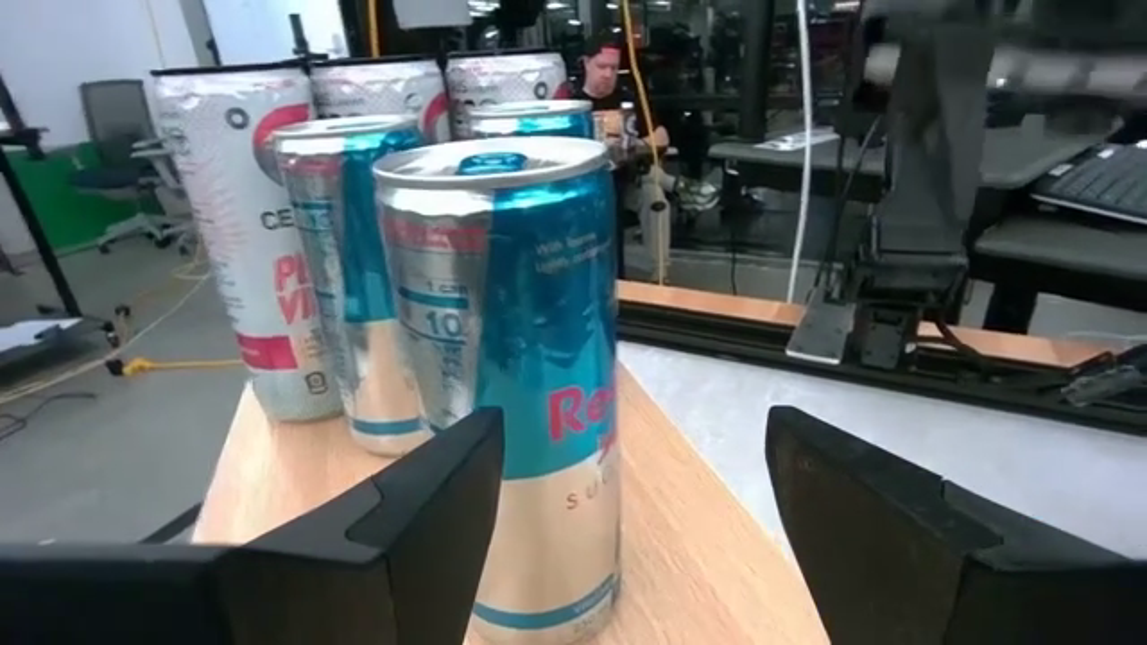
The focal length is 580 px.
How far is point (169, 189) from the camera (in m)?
3.76
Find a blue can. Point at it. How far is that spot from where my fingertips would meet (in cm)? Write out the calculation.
Where the fingertips would meet: pixel (632, 429), depth ≈ 11.0 cm
Blue can: pixel (511, 375), depth ≈ 12.5 cm
Forward = object depth - fingertip depth = 12.5 - 11.0 = 1.5 cm
Right of the fingertips ≈ -2.5 cm
Down from the fingertips ≈ -0.9 cm
Straight-line distance = √(forward² + right² + down²) = √(1.5² + (-2.5)² + (-0.9)²) = 3.1 cm
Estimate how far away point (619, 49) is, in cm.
291.2
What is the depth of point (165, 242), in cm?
391.1
